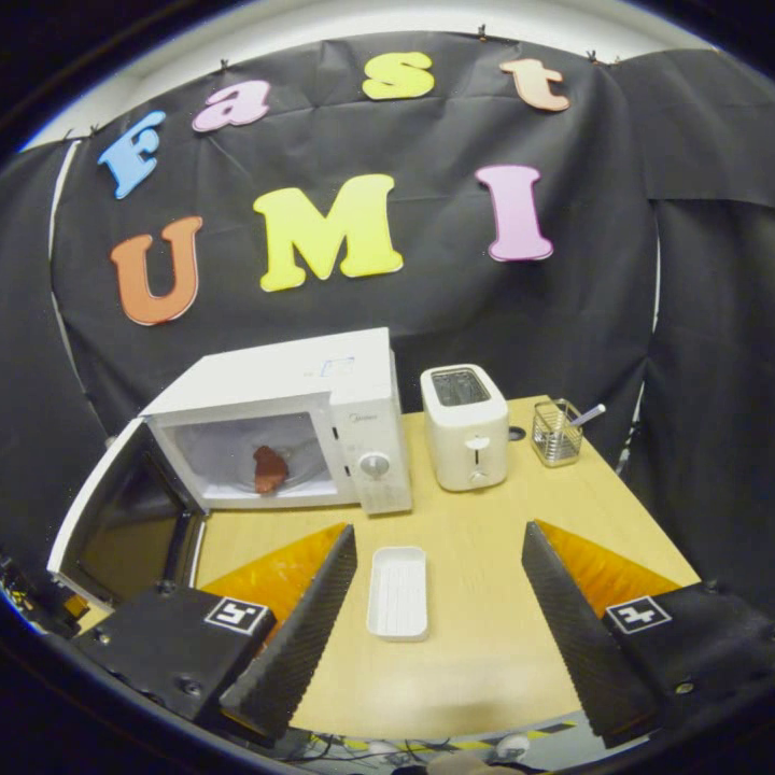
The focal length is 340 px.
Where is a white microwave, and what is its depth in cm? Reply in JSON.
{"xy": [338, 393], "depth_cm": 42.4}
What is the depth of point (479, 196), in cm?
70.8
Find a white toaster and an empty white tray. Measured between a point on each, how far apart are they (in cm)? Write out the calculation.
White toaster: at (465, 425), depth: about 50.4 cm
Empty white tray: at (398, 592), depth: about 37.4 cm
Difference across the image: about 25.5 cm
Depth difference = 50.4 - 37.4 = 13.0 cm
Straight-line distance = sqrt(difference across the image^2 + depth difference^2) = sqrt(25.5^2 + 13.0^2) = 28.6 cm
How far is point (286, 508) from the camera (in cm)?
54.0
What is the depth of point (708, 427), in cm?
66.2
